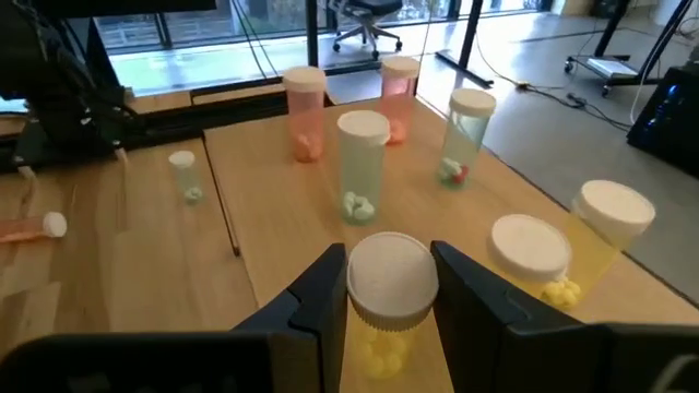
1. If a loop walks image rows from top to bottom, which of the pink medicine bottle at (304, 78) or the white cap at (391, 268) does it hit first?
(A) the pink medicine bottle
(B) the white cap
A
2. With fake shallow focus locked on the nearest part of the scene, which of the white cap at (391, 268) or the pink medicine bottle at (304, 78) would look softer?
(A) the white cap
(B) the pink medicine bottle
B
